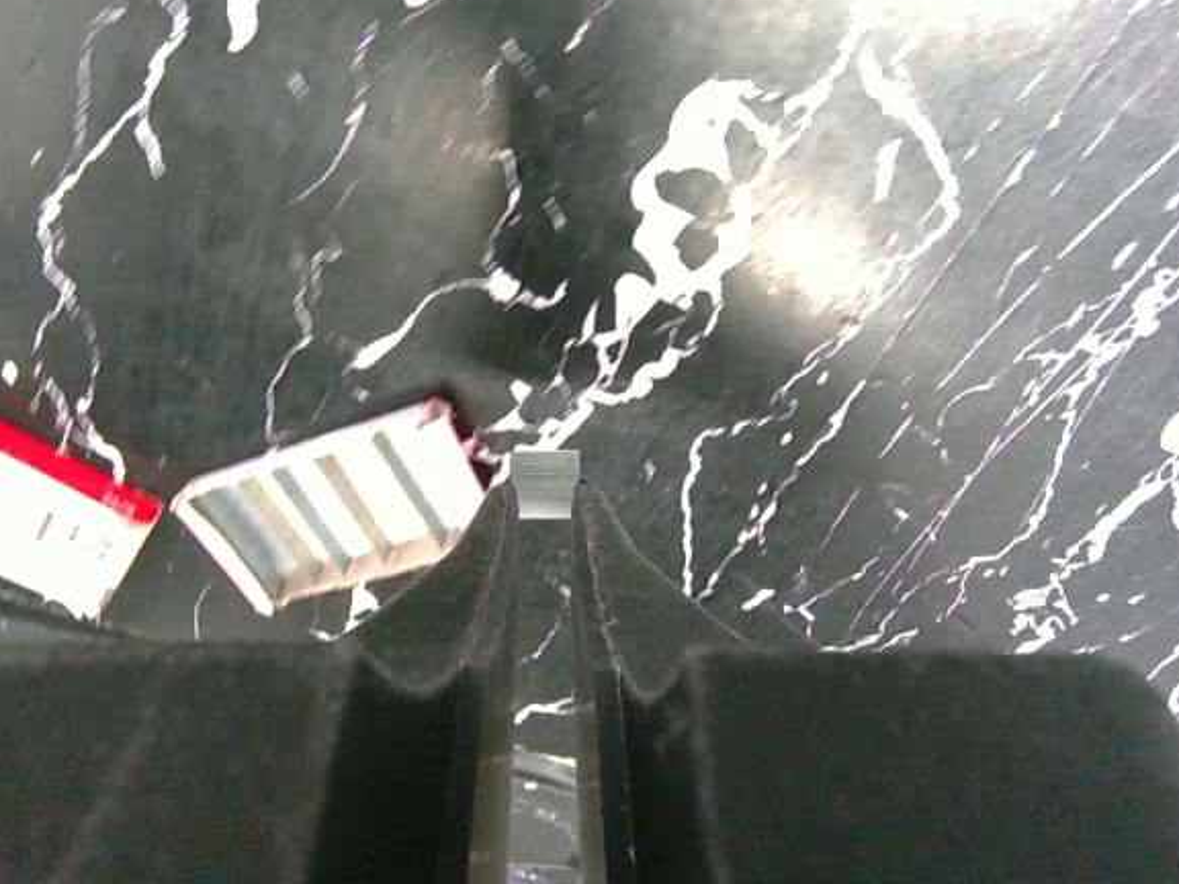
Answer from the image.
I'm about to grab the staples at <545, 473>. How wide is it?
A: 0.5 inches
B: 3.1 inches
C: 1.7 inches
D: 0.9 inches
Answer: A
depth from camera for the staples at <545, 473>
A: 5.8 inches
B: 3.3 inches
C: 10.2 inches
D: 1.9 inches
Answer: A
